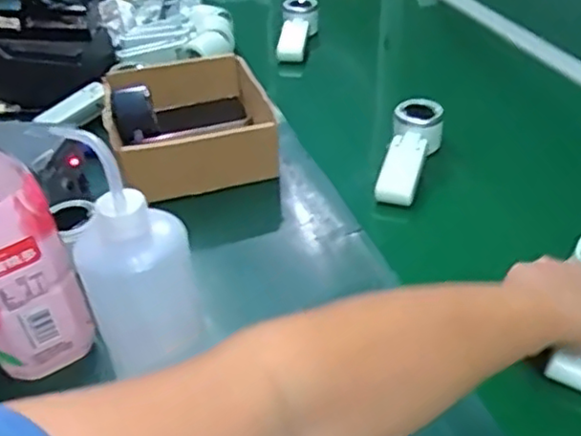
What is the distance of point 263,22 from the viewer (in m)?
1.35

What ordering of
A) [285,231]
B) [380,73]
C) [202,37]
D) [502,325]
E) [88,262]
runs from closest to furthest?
[502,325] → [88,262] → [285,231] → [202,37] → [380,73]

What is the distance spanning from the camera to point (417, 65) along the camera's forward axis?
1.39 metres

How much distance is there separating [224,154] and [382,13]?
0.86 meters

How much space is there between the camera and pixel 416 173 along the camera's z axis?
2.339 ft

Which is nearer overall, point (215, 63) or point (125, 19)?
point (215, 63)

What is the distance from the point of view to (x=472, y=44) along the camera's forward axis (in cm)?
130.1

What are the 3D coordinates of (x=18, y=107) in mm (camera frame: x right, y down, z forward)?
(-363, -147, 896)

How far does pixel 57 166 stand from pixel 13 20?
0.34 m

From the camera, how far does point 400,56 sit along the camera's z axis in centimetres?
142.5

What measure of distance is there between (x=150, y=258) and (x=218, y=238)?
22.3 centimetres

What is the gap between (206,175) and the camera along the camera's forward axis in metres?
0.71

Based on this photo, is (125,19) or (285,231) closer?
(285,231)

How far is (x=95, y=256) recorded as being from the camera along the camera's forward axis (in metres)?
0.42

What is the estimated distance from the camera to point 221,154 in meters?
0.70

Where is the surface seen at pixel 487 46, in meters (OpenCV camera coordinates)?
(0.394, -0.342, 1.280)

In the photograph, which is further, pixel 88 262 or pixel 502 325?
pixel 88 262

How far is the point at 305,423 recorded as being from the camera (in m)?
0.27

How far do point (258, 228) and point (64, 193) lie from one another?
0.19m

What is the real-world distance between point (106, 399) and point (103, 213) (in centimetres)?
19.0

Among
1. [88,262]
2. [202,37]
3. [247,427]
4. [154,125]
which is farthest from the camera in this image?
[202,37]

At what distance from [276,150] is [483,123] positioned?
68.3 centimetres

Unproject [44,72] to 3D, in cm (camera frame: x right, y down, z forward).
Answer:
(-33.1, -19.6, 90.3)
